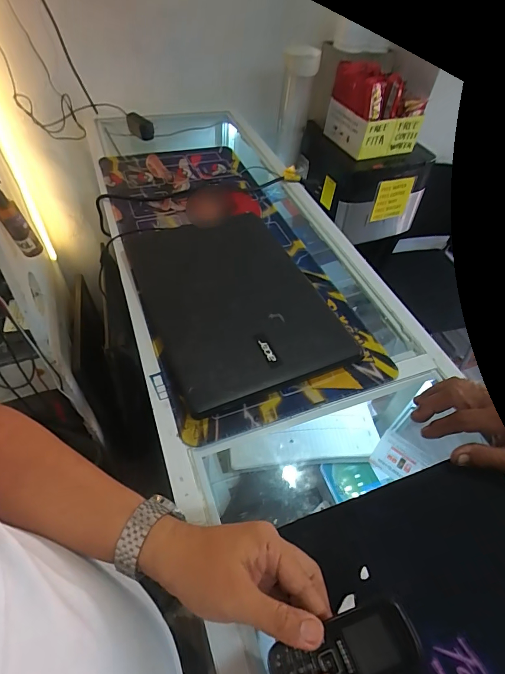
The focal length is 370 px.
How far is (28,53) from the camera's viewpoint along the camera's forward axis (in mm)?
793

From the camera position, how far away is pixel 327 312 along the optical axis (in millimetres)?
550

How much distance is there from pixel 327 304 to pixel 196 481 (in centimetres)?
31.8

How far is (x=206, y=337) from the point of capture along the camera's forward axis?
504 mm

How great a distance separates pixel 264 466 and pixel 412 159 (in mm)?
971

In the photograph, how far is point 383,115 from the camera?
941mm

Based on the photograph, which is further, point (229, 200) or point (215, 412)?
point (229, 200)

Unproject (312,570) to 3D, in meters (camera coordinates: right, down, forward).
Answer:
(0.052, 0.199, 0.317)

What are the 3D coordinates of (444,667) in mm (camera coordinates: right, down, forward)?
(162, 279, 314)

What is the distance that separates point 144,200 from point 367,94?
629 mm

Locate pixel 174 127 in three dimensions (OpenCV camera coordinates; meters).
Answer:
(-0.207, -0.555, 0.985)

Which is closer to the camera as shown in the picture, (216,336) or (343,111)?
(216,336)

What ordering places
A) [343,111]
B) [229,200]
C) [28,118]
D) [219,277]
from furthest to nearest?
[343,111], [28,118], [229,200], [219,277]

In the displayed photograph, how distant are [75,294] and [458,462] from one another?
1.200m

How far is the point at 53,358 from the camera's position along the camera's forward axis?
0.828 m

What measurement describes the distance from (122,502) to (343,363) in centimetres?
30.1

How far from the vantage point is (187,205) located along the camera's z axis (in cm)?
70.1

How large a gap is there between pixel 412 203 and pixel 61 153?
3.273ft

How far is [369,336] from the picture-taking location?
21.30 inches

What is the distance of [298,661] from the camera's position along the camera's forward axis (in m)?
0.266

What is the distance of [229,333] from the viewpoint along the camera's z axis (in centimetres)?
50.2

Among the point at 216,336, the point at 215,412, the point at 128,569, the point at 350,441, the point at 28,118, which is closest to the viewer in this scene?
the point at 128,569

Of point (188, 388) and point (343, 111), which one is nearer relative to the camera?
point (188, 388)
